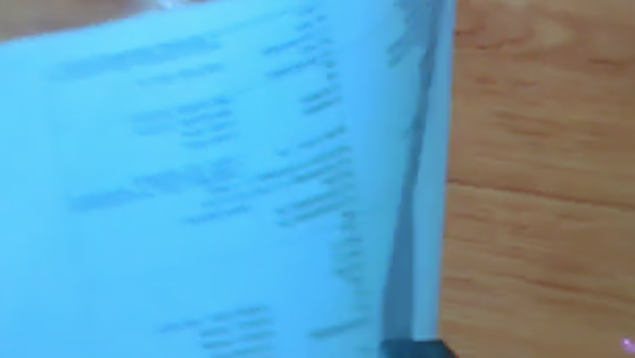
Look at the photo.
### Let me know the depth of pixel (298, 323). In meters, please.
I'd say 0.389 m.

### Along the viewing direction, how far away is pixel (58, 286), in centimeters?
About 38.5 cm.

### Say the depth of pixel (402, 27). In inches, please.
Depth: 16.0 in.

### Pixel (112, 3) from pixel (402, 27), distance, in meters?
Best guess: 0.126 m.

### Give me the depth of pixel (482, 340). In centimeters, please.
Somewhere near 39.4 cm.

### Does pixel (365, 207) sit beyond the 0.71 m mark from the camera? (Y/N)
N

